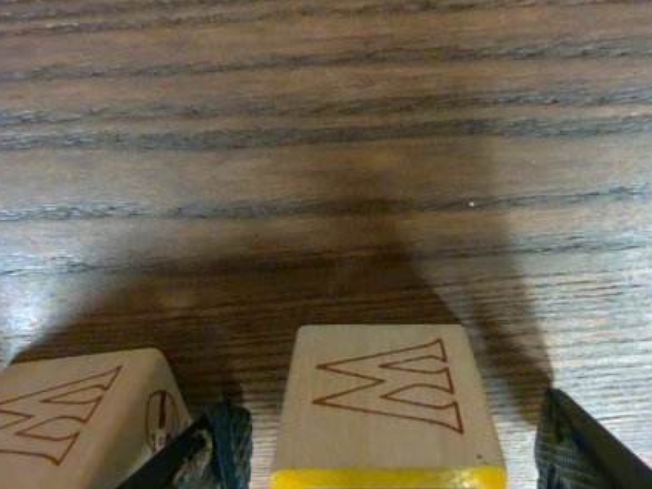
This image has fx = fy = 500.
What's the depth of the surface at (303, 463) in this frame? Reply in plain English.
I'd estimate 6.2 centimeters.

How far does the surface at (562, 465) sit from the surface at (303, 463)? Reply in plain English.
Estimated: 3.4 centimeters.

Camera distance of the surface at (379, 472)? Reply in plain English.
About 6.0 centimeters from the camera.

